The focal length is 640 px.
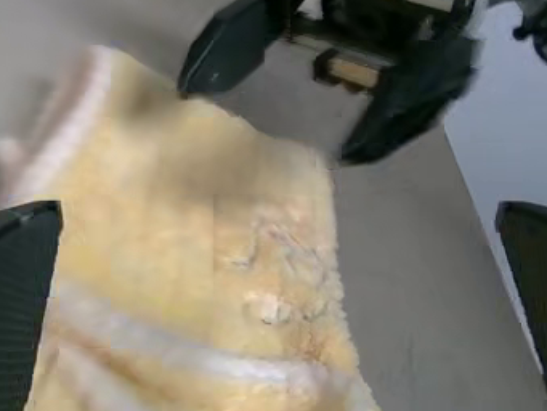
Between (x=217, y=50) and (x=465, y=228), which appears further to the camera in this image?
(x=465, y=228)

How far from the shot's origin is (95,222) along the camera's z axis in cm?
21.3

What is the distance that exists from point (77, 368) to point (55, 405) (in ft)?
0.04

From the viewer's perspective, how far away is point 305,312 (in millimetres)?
212

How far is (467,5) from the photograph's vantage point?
22.9 centimetres

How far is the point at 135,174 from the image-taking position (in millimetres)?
238

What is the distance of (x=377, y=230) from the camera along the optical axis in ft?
0.97

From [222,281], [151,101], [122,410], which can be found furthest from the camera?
[151,101]

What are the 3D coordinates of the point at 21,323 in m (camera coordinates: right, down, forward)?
(-0.034, 0.016, 0.082)

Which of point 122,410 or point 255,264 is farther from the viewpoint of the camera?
point 255,264

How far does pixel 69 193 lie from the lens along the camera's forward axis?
0.22 meters

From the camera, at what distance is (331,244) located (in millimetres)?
251

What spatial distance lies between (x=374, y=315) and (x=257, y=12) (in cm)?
12.5

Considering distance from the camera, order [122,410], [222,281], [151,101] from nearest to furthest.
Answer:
1. [122,410]
2. [222,281]
3. [151,101]

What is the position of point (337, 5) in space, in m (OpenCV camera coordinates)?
(0.025, -0.078, 0.247)

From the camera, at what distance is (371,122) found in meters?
0.20

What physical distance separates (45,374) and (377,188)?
201mm

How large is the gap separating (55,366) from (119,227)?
0.196 ft

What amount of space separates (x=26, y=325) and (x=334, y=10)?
0.20 meters

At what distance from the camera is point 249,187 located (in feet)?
0.83

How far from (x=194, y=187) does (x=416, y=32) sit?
0.10 m

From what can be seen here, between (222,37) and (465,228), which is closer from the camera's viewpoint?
(222,37)

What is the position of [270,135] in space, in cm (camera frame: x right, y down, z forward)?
(-0.2, -3.4, 31.2)
